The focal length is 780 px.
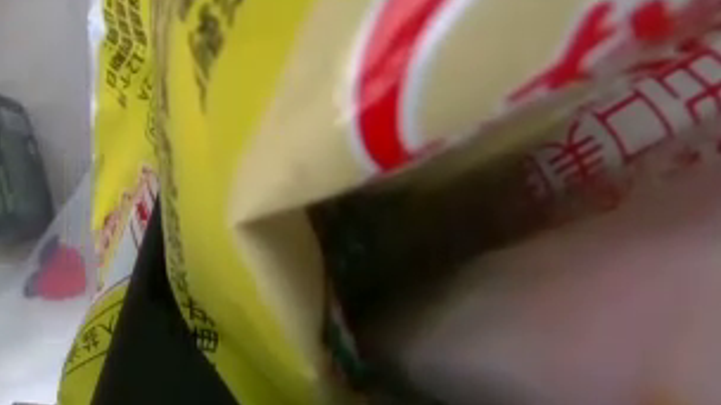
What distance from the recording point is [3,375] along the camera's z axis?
315mm

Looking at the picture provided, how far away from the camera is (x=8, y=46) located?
1.113 ft

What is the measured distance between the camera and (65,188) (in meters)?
0.34

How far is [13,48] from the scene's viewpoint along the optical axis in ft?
1.12

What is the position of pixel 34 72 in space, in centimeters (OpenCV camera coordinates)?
(-15.3, -6.1, 34.5)

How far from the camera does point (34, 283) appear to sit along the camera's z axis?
33.4 centimetres

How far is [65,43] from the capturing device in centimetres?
34.9

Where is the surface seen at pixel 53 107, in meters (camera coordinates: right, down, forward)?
(-0.144, -0.044, 0.347)

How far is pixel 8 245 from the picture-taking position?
33.3cm

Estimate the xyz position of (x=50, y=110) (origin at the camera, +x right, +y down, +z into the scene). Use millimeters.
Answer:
(-145, -43, 347)

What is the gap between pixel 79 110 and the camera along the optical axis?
0.35 meters

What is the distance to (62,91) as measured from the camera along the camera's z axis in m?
0.35
